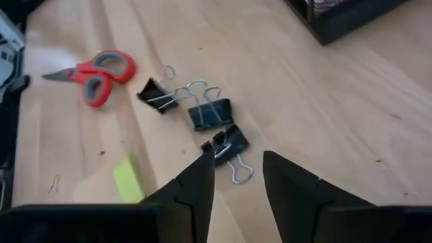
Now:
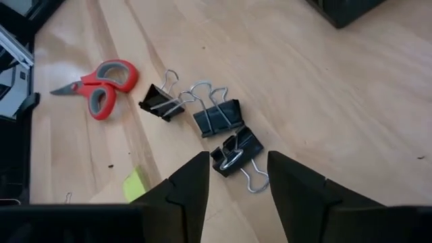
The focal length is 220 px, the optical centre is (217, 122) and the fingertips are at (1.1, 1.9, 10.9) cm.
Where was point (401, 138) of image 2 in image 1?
[365, 144]
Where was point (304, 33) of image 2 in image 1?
[293, 45]
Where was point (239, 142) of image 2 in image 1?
[227, 138]
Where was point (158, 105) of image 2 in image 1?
[155, 98]
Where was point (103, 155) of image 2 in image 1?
[95, 142]
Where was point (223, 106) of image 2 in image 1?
[216, 104]
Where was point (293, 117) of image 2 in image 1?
[277, 119]
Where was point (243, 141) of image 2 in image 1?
[231, 137]
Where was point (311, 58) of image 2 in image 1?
[297, 68]
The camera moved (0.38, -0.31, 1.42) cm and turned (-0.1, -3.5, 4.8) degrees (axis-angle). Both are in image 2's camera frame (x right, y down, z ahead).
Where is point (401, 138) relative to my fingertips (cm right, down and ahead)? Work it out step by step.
Match in image 1: (365, 144)
Lens distortion: small
With the camera's turn undone = (365, 144) rotated by (0.1, 3.5, -4.8) degrees = (387, 131)
Shift in x = 387 - 401 = -14 px
Pixels from centre = 387 - 217 = 170 px
Depth = (focal length × move right - pixels from centre × move ahead) / shift = (220 × 0.38 - 170 × 1.42) / (-14) = (83.6 - 241.4) / (-14) = -157.8 / (-14) = 11.3 cm
Right of the camera = (x - centre x) × depth / focal length = (401 - 217) × 11.3 / 220 = 9.5 cm
Down from the camera = (y - centre y) × depth / focal length = (138 - 122) × 11.3 / 220 = 0.8 cm
From the fingertips = (right, down, depth) - fingertips = (9.5, 0.8, 11.3) - (1.1, 1.9, 10.9) = (8.4, -1.1, 0.4) cm
Is that point where the fingertips would close? no
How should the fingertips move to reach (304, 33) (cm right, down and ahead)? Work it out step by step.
Match in image 1: (293, 45)
Lens distortion: small
With the camera's turn undone = (293, 45) rotated by (0.1, 3.5, -4.8) degrees = (301, 36)
Shift in x = 301 - 304 = -3 px, too small to triangulate
Depth ≈ 15.6 cm
Right of the camera = (x - centre x) × depth / focal length = (304 - 217) × 15.6 / 220 = 6.2 cm
Down from the camera = (y - centre y) × depth / focal length = (33 - 122) × 15.6 / 220 = -6.3 cm
From the fingertips = (right, down, depth) - fingertips = (6.2, -6.3, 15.6) - (1.1, 1.9, 10.9) = (5.1, -8.2, 4.7) cm
Is that point where the fingertips would close? no
